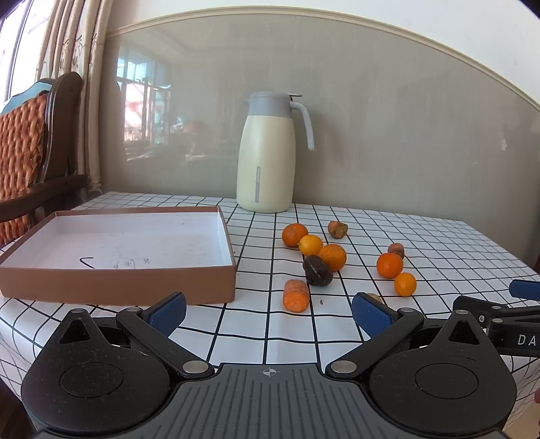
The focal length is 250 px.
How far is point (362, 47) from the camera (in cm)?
52.2
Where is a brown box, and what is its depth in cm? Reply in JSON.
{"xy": [102, 256], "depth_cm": 31.6}
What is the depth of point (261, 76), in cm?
57.6
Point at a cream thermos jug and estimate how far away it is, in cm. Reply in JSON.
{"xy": [267, 157], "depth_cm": 51.8}
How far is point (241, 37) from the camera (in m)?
0.53
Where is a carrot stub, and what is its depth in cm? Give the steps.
Position in the image: (295, 291)
Edge pixels: (295, 279), (295, 312)
Size in pixels = 312 - 279 = 33 px
Actual size: about 3.5 cm
Distance = focal length * actual size / size in pixels = 250 * 3.5 / 33 = 26.5 cm
